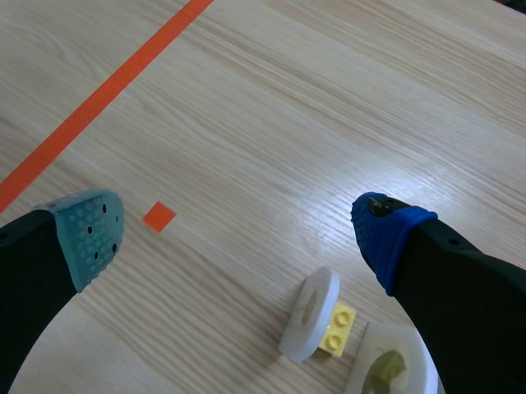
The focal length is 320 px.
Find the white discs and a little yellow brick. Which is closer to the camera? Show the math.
White discs: pixel (311, 313), depth: about 17.3 cm
Little yellow brick: pixel (337, 327), depth: about 21.7 cm
Depths: 17.3 < 21.7
Answer: white discs
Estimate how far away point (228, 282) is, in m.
0.242
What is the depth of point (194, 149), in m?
0.277
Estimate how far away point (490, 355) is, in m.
0.065
